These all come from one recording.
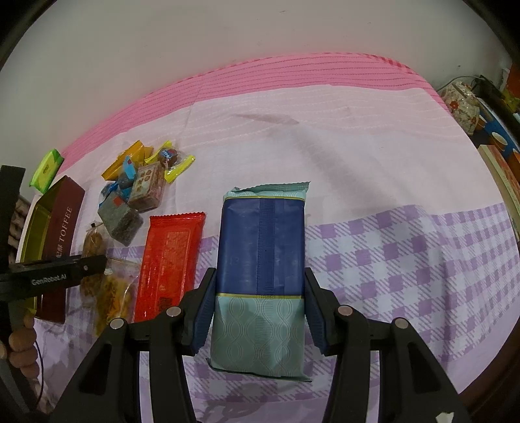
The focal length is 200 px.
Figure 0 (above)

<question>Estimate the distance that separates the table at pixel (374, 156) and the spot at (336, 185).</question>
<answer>roughly 62 millimeters</answer>
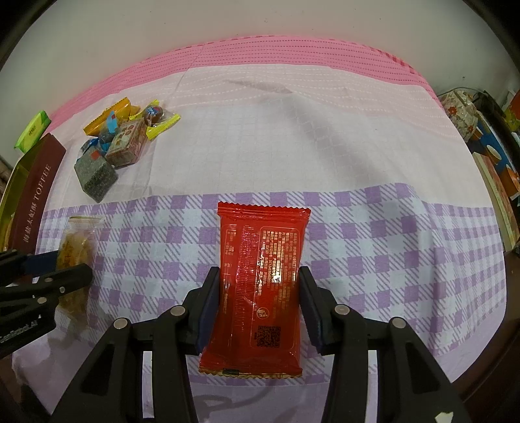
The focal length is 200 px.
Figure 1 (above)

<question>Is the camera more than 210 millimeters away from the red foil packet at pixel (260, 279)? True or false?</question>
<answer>false</answer>
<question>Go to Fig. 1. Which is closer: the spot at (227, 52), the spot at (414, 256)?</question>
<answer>the spot at (414, 256)</answer>
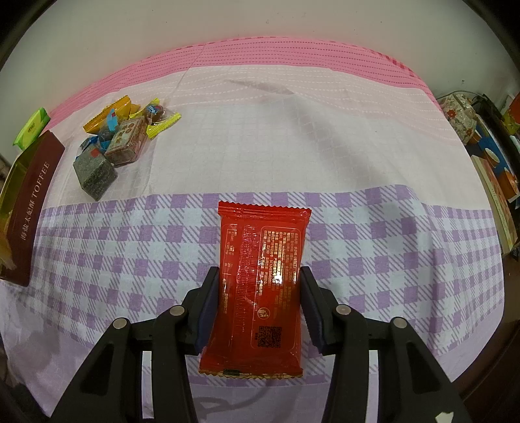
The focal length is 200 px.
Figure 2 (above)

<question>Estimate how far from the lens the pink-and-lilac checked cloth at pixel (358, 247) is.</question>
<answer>roughly 121 millimeters</answer>
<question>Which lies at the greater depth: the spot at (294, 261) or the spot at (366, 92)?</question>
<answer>the spot at (366, 92)</answer>
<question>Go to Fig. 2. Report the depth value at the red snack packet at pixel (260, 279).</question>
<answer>roughly 93 millimeters</answer>
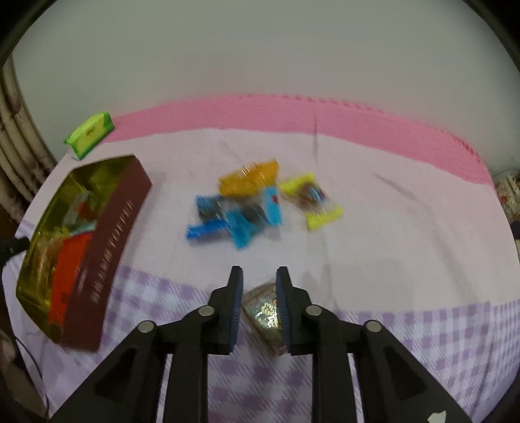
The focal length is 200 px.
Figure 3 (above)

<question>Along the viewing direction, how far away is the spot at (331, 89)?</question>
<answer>roughly 323 millimeters</answer>
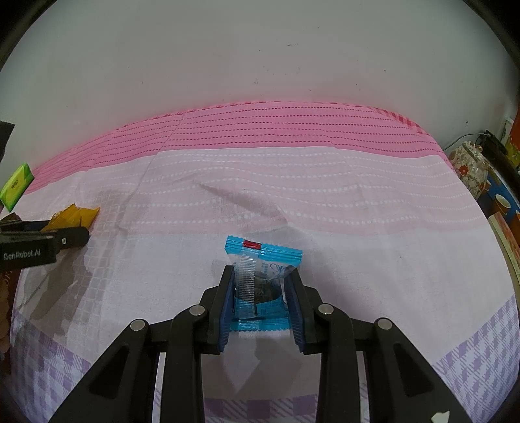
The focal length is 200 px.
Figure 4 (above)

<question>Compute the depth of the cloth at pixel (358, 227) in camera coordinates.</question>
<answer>roughly 149 millimeters</answer>
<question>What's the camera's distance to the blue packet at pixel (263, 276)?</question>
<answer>roughly 106 millimeters</answer>
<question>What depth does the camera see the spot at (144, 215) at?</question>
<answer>roughly 162 millimeters</answer>
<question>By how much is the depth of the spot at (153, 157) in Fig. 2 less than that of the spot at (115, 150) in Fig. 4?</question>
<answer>103 millimeters</answer>
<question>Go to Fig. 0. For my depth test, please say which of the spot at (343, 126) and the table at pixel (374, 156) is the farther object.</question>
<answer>the spot at (343, 126)</answer>
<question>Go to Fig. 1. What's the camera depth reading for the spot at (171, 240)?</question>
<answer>roughly 126 millimeters</answer>
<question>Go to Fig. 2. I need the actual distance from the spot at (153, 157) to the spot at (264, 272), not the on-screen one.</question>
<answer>roughly 141 millimeters</answer>
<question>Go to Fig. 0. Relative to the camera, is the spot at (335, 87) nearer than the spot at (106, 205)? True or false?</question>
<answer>false</answer>
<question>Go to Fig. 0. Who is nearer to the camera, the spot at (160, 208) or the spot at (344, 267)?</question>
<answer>the spot at (344, 267)</answer>
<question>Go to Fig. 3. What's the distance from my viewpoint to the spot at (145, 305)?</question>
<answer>roughly 150 millimeters</answer>
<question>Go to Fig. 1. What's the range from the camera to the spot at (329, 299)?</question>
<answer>roughly 78 millimeters</answer>
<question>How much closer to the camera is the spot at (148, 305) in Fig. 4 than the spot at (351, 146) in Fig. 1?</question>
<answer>42 millimeters</answer>
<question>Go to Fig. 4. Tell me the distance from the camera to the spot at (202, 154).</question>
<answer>roughly 220 millimeters</answer>
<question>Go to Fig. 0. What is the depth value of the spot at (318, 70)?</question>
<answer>roughly 276 millimeters</answer>
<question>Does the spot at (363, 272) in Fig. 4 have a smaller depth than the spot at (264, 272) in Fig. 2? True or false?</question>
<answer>false</answer>
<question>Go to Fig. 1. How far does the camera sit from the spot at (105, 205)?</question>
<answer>roughly 141 millimeters</answer>
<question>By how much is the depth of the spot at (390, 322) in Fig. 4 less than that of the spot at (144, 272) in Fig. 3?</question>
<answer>109 millimeters</answer>
